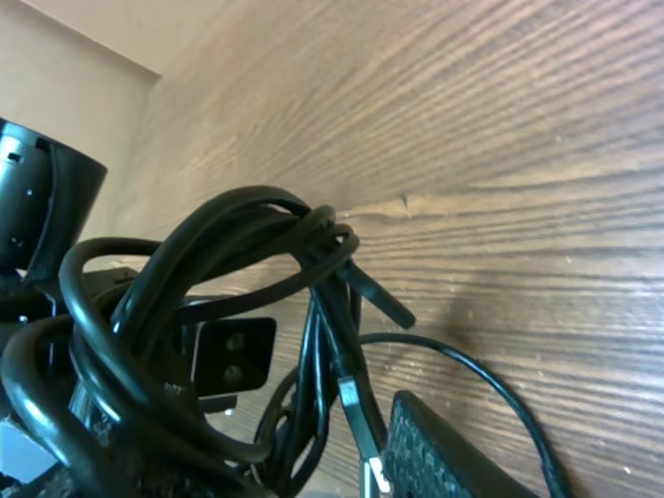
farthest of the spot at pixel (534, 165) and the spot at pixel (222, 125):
The spot at pixel (222, 125).
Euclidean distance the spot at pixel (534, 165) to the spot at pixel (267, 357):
15.6 cm.
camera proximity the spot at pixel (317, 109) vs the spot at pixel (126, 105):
The spot at pixel (317, 109).
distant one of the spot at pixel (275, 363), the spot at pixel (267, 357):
The spot at pixel (275, 363).
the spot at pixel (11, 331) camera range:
13.4 cm.
